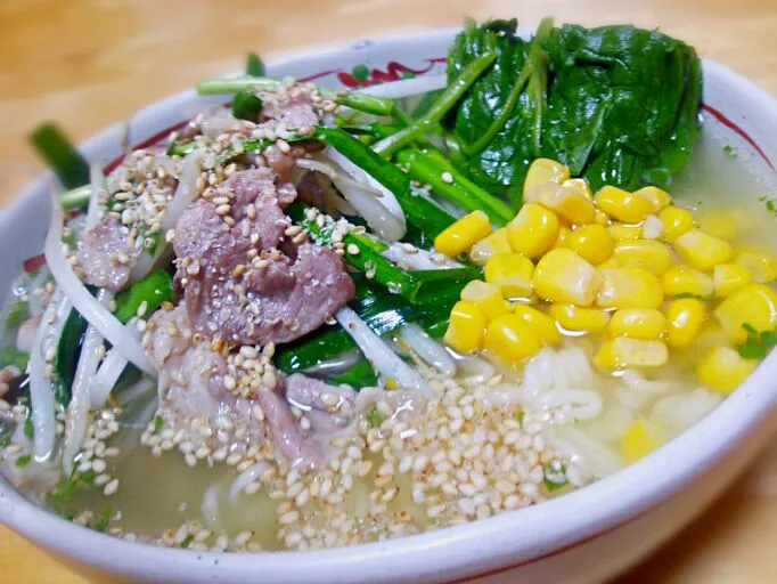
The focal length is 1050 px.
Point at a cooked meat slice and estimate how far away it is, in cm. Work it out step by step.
Pixel: (255, 268)
Opposite edges: (194, 204), (315, 327)
Apparent span = √((315 − 194)² + (327 − 204)²) = 173 px
True span ≈ 2.9 cm
Depth = focal length × true span / apparent span = 1050 × 2.9 / 173 = 17.6 cm
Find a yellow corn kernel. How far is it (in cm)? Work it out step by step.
Pixel: (566, 278)
Opposite edges: (536, 268), (598, 289)
Apparent span = √((598 − 536)² + (289 − 268)²) = 65 px
True span ≈ 1.1 cm
Depth = focal length × true span / apparent span = 1050 × 1.1 / 65 = 17.8 cm
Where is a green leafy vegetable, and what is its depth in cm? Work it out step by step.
Pixel: (577, 103)
Opposite edges: (460, 103), (697, 105)
Apparent span = √((697 − 460)² + (105 − 103)²) = 237 px
True span ≈ 4.5 cm
Depth = focal length × true span / apparent span = 1050 × 4.5 / 237 = 19.9 cm
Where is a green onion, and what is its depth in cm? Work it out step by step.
Pixel: (389, 180)
Opposite edges: (319, 128), (444, 228)
Apparent span = √((444 − 319)² + (228 − 128)²) = 160 px
True span ≈ 2.9 cm
Depth = focal length × true span / apparent span = 1050 × 2.9 / 160 = 19.0 cm
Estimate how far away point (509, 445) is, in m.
0.164
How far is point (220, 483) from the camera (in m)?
0.169
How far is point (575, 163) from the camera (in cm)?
19.6
